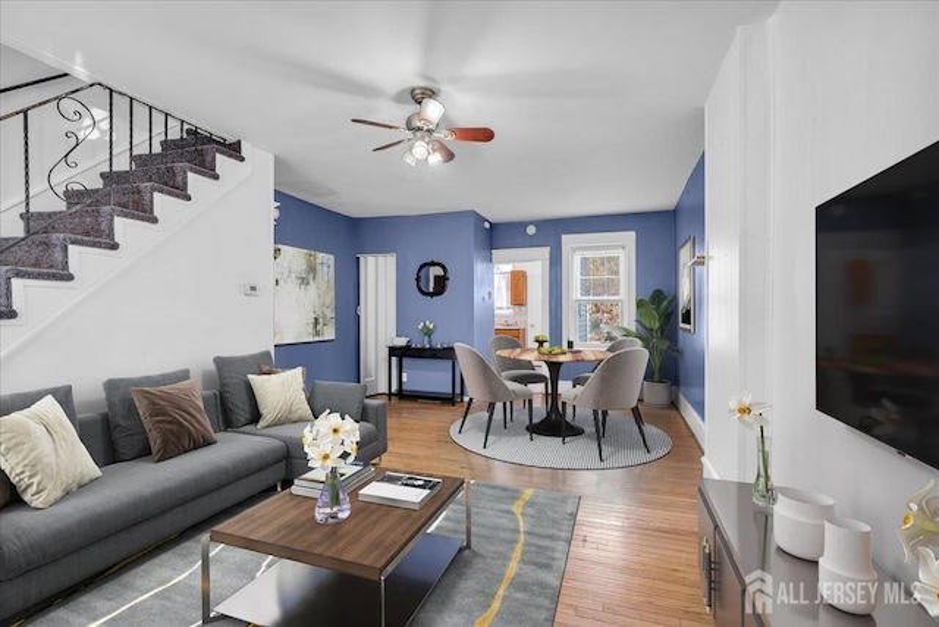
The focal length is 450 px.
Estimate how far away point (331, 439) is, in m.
1.756
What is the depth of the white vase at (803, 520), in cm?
130.9
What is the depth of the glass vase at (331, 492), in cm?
181.1
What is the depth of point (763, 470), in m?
1.647
